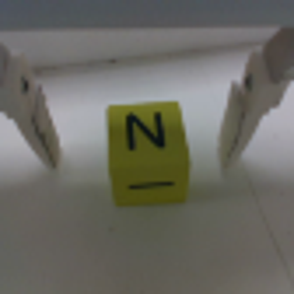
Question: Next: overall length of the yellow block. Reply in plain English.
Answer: Tip to tip, the yellow block measures about 4.4 centimeters.

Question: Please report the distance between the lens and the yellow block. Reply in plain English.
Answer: The z-distance from the camera to the yellow block is 14.9 centimeters.

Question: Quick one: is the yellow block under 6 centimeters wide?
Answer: yes

